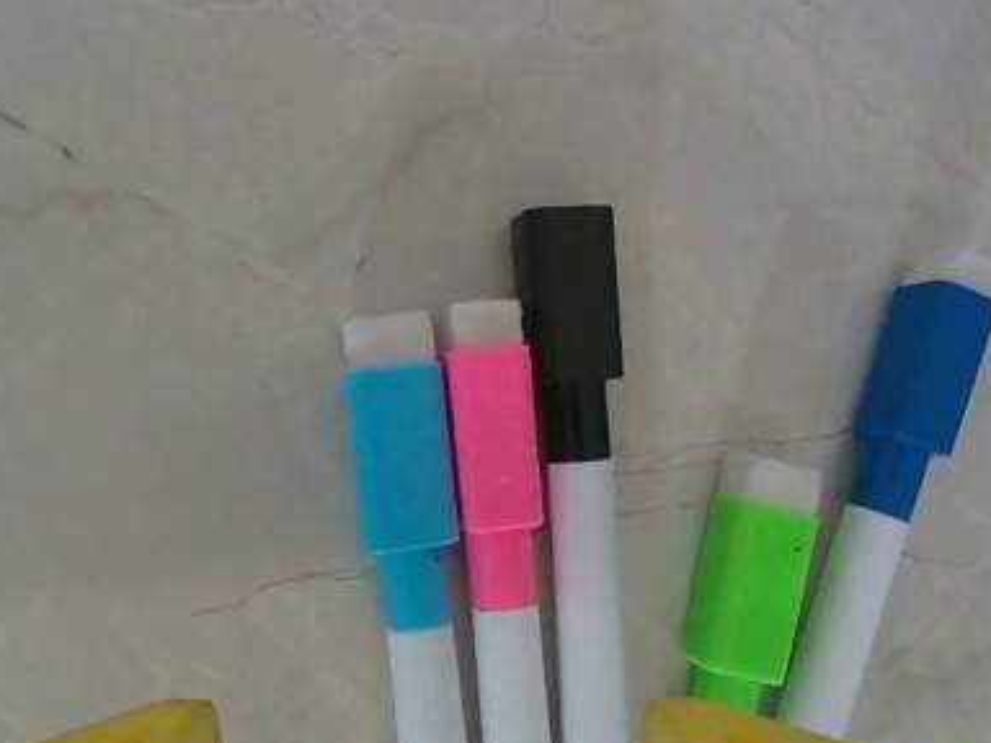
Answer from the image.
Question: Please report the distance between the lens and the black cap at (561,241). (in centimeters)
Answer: 13.7 centimeters

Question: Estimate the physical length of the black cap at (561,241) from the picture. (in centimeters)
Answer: 3.4 centimeters

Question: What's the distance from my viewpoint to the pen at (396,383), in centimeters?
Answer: 13.2 centimeters

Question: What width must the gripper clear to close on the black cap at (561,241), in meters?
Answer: 0.013 meters

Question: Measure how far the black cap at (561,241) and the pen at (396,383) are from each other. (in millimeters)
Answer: 30 millimeters

